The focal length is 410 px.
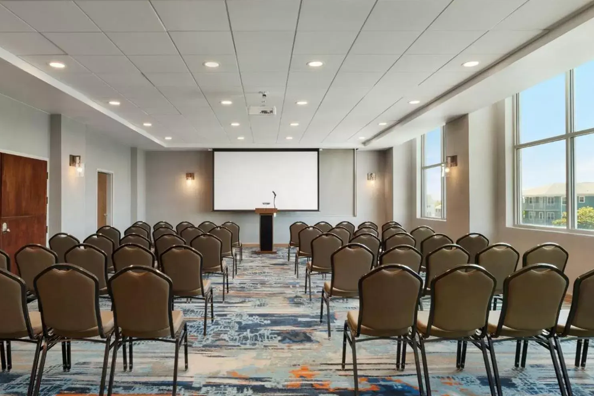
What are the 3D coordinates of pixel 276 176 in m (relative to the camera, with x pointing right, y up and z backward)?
(-0.69, 0.70, -13.34)

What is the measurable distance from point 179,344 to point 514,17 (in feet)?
14.4

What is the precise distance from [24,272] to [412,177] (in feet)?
36.7

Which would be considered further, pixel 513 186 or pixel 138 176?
pixel 138 176

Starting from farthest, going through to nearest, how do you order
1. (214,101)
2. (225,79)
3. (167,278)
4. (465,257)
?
(214,101)
(225,79)
(465,257)
(167,278)

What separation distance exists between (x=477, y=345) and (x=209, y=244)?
4.00m

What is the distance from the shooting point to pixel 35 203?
7.31 m

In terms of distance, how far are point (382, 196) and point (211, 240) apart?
30.1 feet

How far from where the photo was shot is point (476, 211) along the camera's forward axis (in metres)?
8.74

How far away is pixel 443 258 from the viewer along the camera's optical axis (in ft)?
15.7

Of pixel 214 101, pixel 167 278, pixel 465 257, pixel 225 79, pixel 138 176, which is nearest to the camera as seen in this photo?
pixel 167 278

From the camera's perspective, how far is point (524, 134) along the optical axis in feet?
26.9

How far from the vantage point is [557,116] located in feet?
24.1

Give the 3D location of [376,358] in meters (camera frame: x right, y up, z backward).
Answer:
(0.72, -1.48, -3.89)

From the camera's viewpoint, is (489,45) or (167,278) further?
(489,45)

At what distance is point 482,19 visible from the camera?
4306mm

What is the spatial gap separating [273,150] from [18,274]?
30.3ft

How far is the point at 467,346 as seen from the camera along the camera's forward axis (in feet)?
13.4

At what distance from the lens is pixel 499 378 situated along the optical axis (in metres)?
3.29

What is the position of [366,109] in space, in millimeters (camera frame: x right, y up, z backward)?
(1367, 1764, -8442)

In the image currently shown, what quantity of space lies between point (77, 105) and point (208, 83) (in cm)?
267

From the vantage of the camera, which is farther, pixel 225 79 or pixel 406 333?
pixel 225 79

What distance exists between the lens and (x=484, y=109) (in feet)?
28.7
